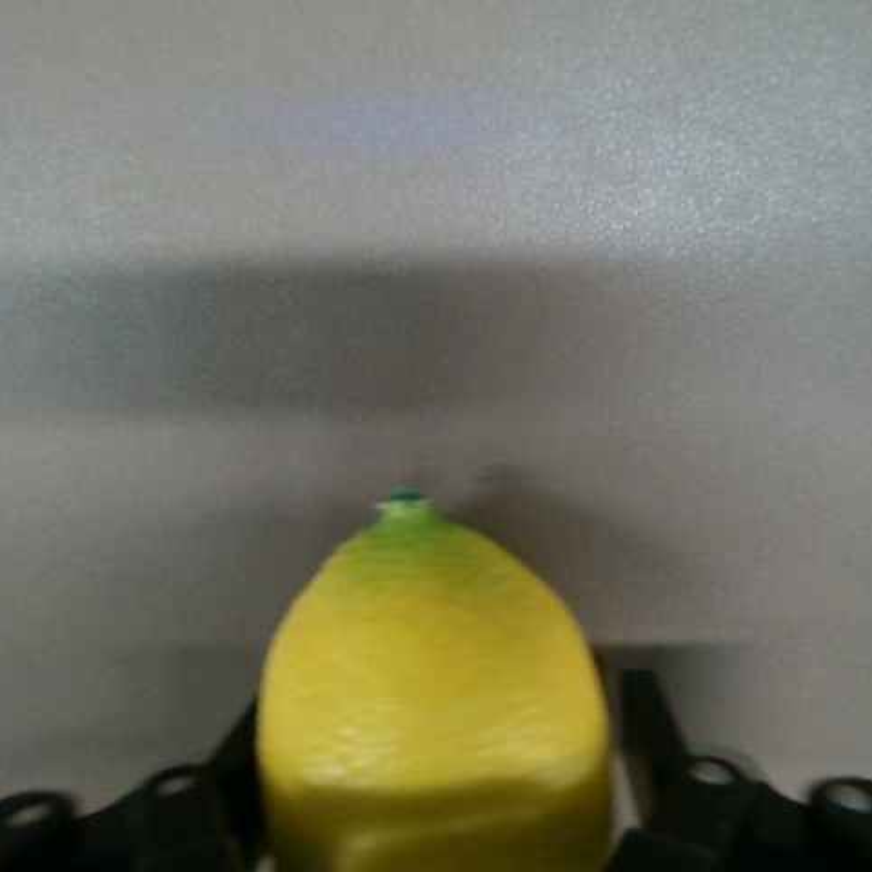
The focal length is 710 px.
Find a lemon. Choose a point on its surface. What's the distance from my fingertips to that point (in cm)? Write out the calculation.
Where the fingertips would meet: at (465, 694), depth ≈ 16.4 cm
Lemon: at (431, 722), depth ≈ 10.0 cm
Forward = object depth − fingertip depth = 10.0 − 16.4 = -6.4 cm
Right of the fingertips ≈ -0.1 cm
Down from the fingertips ≈ -1.9 cm
Total distance = √(forward² + right² + down²) = √((-6.4)² + (-0.1)² + (-1.9)²) = 6.7 cm
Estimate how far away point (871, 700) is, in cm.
15.0
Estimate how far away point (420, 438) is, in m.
0.14
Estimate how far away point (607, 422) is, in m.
0.14
